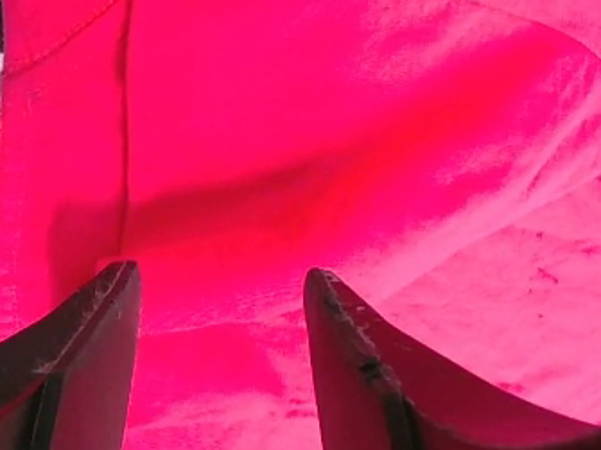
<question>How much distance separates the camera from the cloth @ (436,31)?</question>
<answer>0.213m</answer>
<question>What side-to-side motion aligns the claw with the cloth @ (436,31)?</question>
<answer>right: 0.064m</answer>
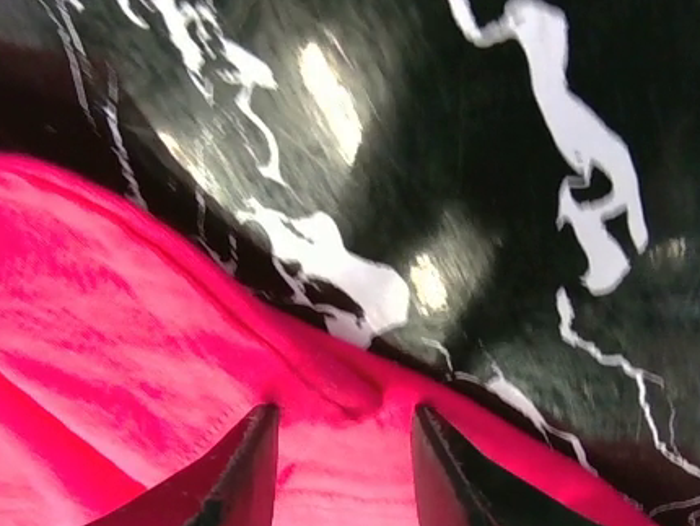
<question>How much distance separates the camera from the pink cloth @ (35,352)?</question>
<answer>0.151m</answer>
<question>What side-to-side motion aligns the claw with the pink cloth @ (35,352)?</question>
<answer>left: 0.073m</answer>
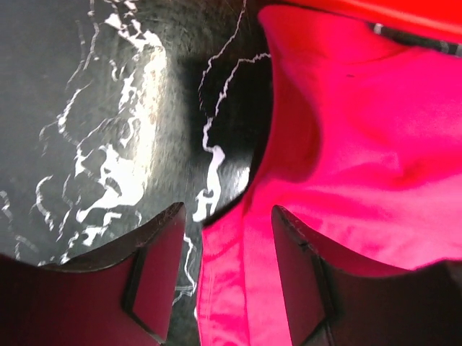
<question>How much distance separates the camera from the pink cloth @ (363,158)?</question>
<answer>0.155m</answer>
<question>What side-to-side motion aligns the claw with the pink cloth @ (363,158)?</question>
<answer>right: 0.074m</answer>
